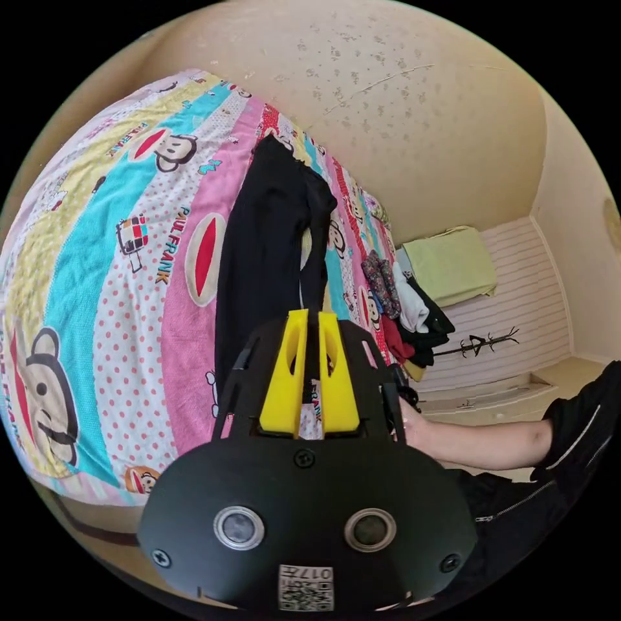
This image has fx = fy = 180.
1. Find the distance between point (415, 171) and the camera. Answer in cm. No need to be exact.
124 cm
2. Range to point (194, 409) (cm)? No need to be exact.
24 cm
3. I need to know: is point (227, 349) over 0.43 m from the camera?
no
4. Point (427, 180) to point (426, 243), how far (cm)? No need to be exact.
118 cm
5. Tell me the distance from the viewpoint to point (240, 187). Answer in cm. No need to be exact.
42 cm
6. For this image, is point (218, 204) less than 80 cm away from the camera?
yes
